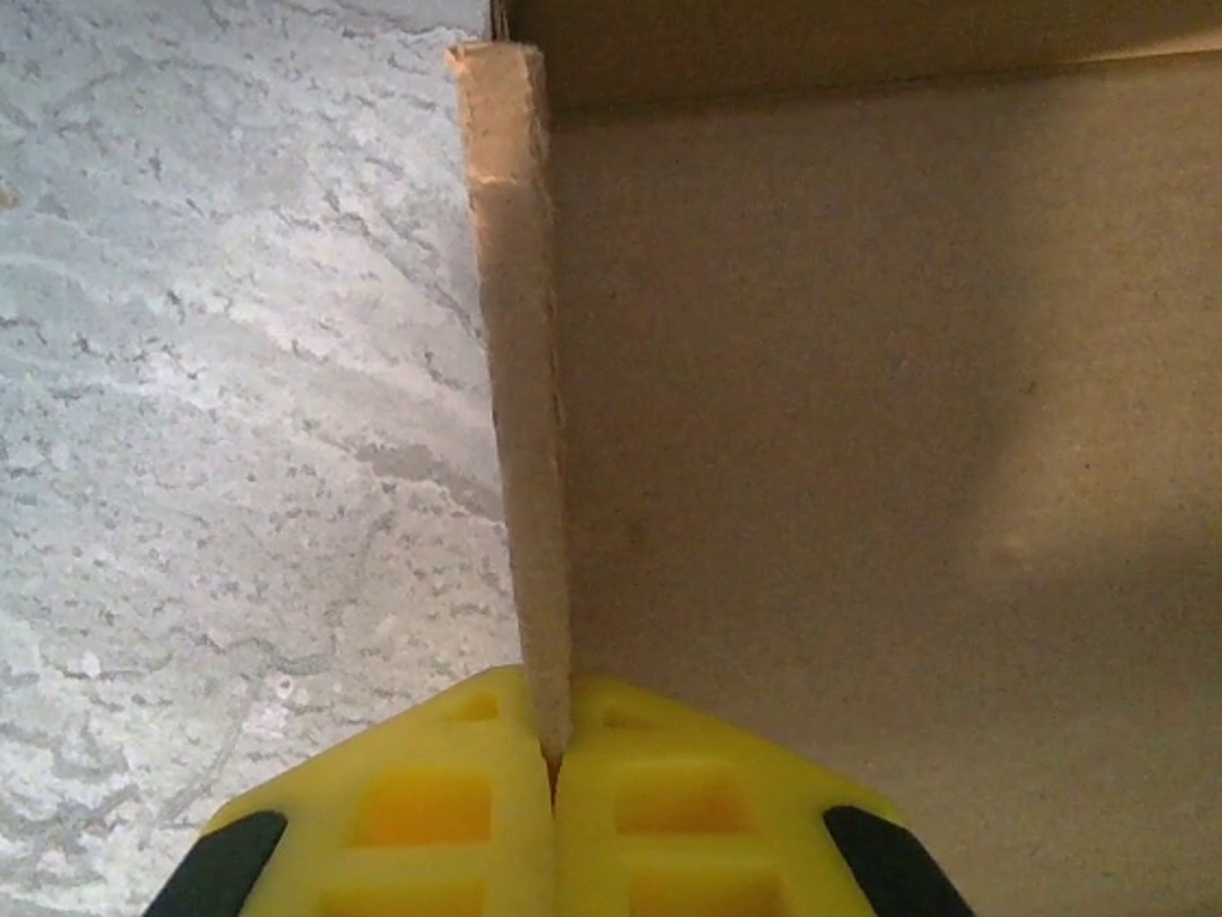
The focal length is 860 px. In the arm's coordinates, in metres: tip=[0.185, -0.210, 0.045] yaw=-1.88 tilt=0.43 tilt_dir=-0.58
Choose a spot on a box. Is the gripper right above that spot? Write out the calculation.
Box: at (846, 160)
Where the gripper would land: (521, 633)
Offset right in the picture ≈ 0.042 m
Offset up in the picture ≈ 0.066 m
Picture right, in the arm's axes = (cos(yaw), sin(yaw)) = (cos(-1.88), sin(-1.88)) = (-0.304, -0.953)
Picture up, in the arm's axes = (-sin(yaw), cos(yaw)) = (0.953, -0.304)
Move = offset right * picture right + offset up * picture up = 0.042 * (-0.304, -0.953) + 0.066 * (0.953, -0.304) = (0.050, -0.060) m
Goal = tip + move = (0.185, -0.210) + (0.050, -0.060) = (0.235, -0.270) m
Length of the move = sqrt(0.050^2 + (-0.060)^2) = 0.078 m
Lined up (within 0.02 m)? 0.078 >= 0.02, so no
